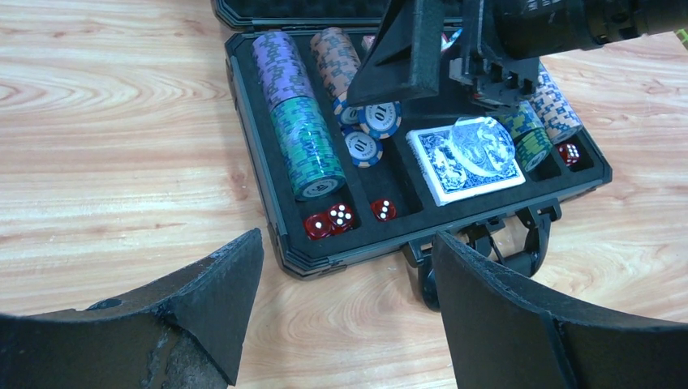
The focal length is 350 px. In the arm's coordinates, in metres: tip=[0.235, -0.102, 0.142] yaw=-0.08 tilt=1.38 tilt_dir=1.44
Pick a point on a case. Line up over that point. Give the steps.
Case: pixel (311, 258)
Going straight down, the gripper lands at: (304, 301)
Gap right in the image ≈ -0.003 m
Gap up in the image ≈ 0.017 m
Image right, in the arm's axes = (cos(yaw), sin(yaw)) = (cos(-0.08), sin(-0.08)) = (0.997, -0.080)
Image up, in the arm's axes = (-sin(yaw), cos(yaw)) = (0.080, 0.997)
Move = gap right × image right + gap up × image up = -0.003 × (0.997, -0.080) + 0.017 × (0.080, 0.997) = (-0.002, 0.017) m
New position = tip + move = (0.235, -0.102) + (-0.002, 0.017) = (0.233, -0.085) m
Distance to move = √((-0.002)² + 0.017²) = 0.017 m
Lined up already (within 0.02 m)? 0.017 < 0.02, so yes
